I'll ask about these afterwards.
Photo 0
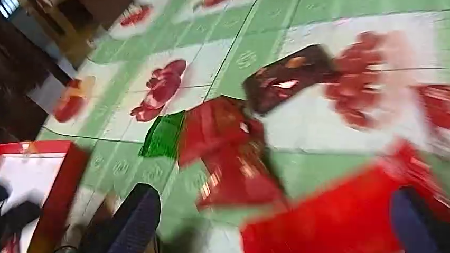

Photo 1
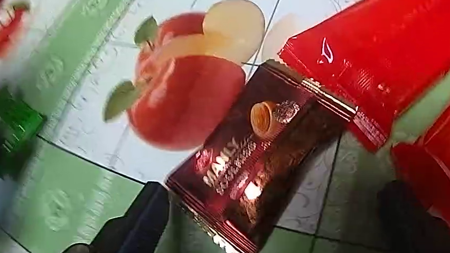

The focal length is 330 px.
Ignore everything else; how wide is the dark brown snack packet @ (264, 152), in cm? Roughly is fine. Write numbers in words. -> four centimetres
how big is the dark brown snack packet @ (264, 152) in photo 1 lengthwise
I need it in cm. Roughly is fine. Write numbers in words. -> seven centimetres
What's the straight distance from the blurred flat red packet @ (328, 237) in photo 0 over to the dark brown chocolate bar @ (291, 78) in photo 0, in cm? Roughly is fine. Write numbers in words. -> twelve centimetres
